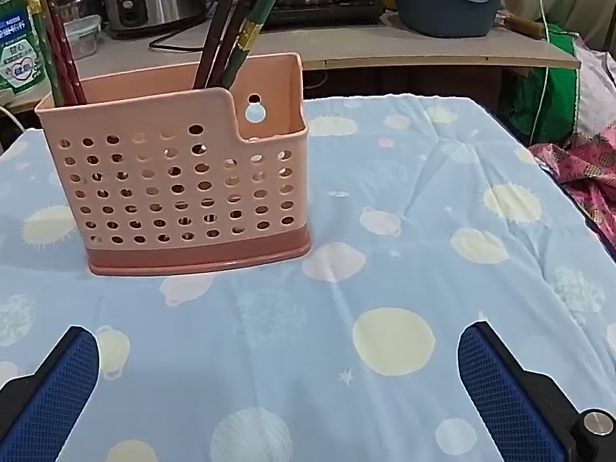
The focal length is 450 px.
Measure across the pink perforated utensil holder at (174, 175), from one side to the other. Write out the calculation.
Real span: about 16.0 cm
Edges: (166, 66), (189, 272)
Span in the image = sqrt((189 - 166)^2 + (272 - 66)^2) = 207 px
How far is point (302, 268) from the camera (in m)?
0.335
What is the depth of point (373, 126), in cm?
52.7
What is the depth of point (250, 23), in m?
0.233
